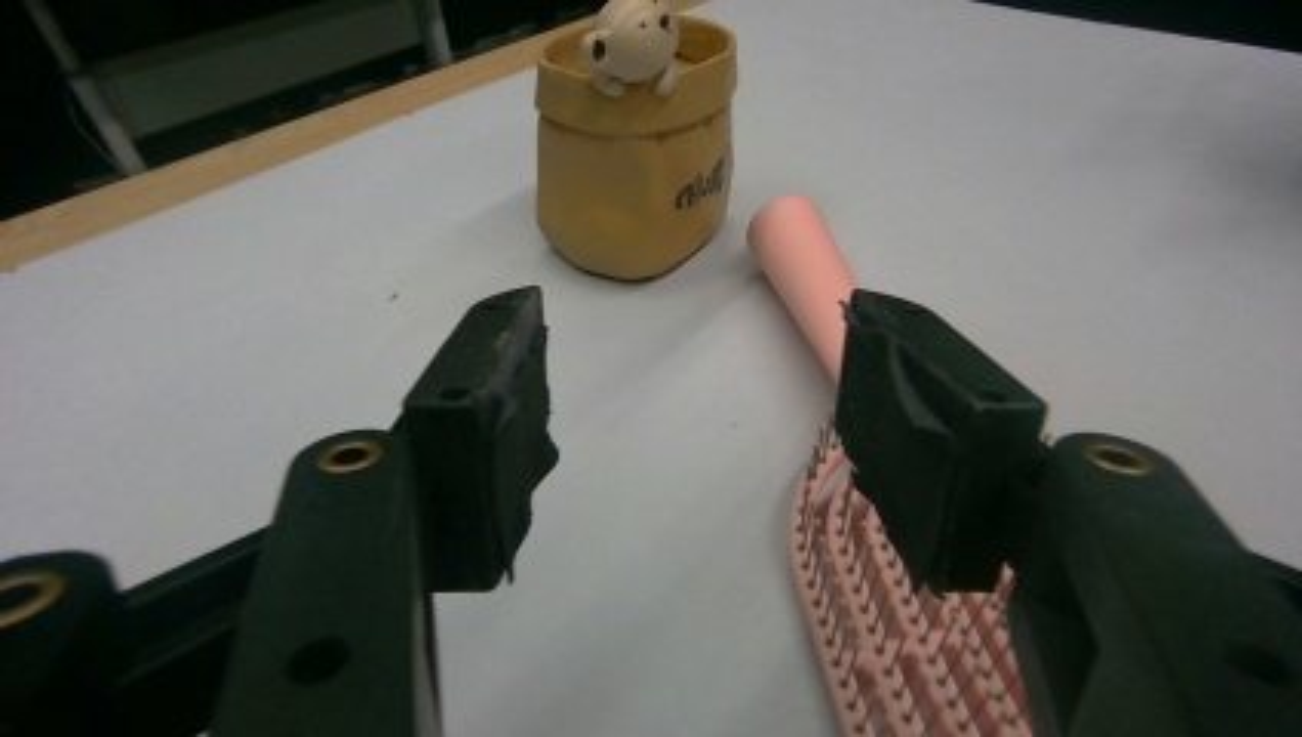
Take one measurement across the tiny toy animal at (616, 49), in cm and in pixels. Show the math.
True span ≈ 2.9 cm
Endpoints: (581, 49), (674, 49)
Apparent span = 674 - 581 = 93 px
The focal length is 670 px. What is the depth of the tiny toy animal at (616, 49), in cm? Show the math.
Distance from the camera = focal length · true span / apparent span = 670 · 2.9 / 93 = 20.9 cm
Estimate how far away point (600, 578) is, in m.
0.17
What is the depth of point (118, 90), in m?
1.30
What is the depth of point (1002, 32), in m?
0.47
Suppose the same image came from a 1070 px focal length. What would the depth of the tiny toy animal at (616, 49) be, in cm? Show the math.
Distance from the camera = focal length · true span / apparent span = 1070 · 2.9 / 93 = 33.4 cm
